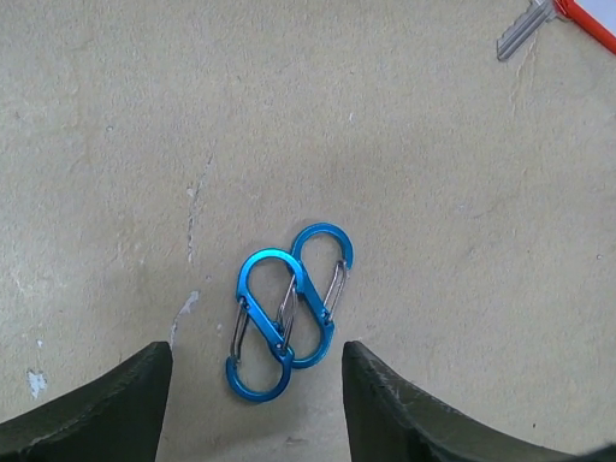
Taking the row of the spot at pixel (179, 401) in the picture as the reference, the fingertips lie above it.
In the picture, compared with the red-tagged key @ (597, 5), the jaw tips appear lower.
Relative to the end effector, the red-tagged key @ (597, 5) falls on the right.
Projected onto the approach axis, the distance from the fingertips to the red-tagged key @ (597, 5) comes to 0.126 m.
